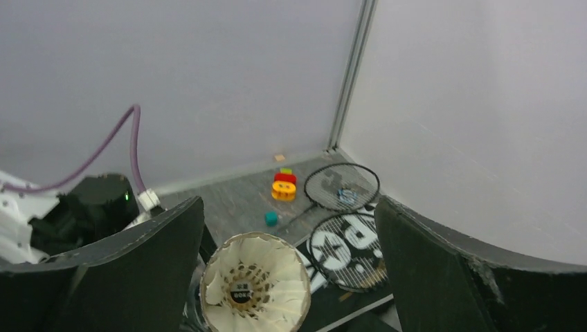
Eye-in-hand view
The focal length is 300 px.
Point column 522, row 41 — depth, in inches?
21.1 in.
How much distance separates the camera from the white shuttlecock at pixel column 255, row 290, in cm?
20.9 cm.
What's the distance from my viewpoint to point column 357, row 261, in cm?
67.8 cm.
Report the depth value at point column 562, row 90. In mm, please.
500 mm.
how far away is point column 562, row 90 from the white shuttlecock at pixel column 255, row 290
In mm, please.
602 mm.
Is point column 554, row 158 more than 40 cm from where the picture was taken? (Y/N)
Y.
